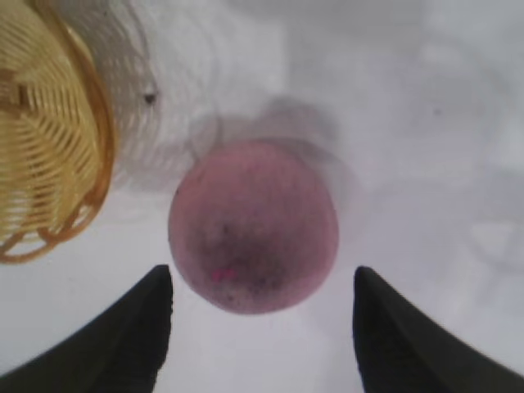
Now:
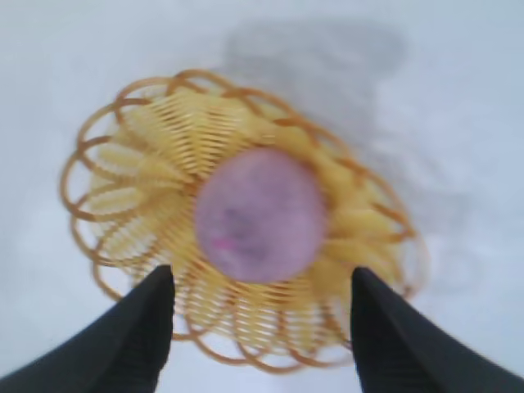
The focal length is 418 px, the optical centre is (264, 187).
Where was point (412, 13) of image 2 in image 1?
out of view
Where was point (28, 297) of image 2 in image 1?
out of view
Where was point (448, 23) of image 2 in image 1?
out of view
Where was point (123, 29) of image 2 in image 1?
out of view
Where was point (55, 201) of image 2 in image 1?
out of view
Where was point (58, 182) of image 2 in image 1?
out of view
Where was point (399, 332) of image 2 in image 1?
on the gripper
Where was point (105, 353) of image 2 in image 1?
on the gripper
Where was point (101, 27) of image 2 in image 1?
out of view
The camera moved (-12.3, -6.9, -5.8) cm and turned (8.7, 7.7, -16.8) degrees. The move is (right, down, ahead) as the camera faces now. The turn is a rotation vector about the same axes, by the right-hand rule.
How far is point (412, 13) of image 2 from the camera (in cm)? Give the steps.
In image 1: out of view, so can't triangulate
Estimated depth ≈ 21.6 cm
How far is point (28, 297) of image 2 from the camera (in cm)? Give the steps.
In image 1: out of view, so can't triangulate
Estimated depth ≈ 27.5 cm
